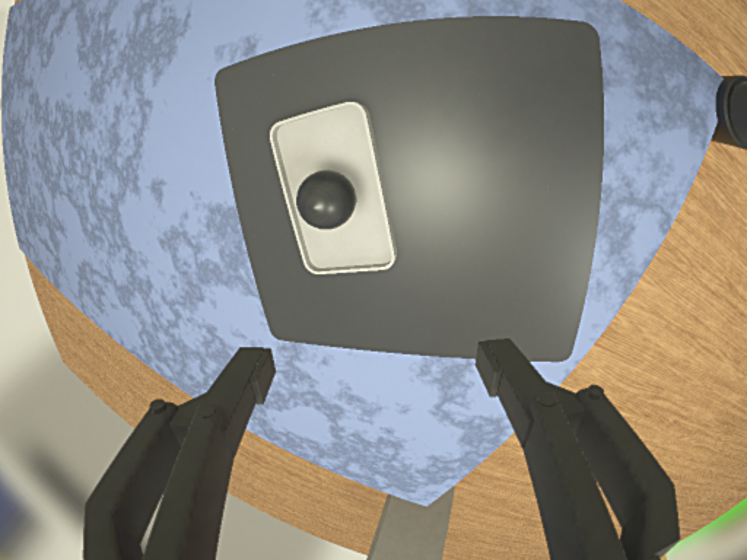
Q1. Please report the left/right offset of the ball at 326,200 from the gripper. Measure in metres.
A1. Left 0.045 m.

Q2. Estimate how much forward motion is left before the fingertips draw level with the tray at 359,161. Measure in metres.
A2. Around 0.301 m.

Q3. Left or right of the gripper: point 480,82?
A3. Right.

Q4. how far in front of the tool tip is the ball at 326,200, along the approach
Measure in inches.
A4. Around 9.8 in.

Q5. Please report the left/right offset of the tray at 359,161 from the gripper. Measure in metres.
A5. Left 0.012 m.

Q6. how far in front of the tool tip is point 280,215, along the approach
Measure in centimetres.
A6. Around 34.5 cm.

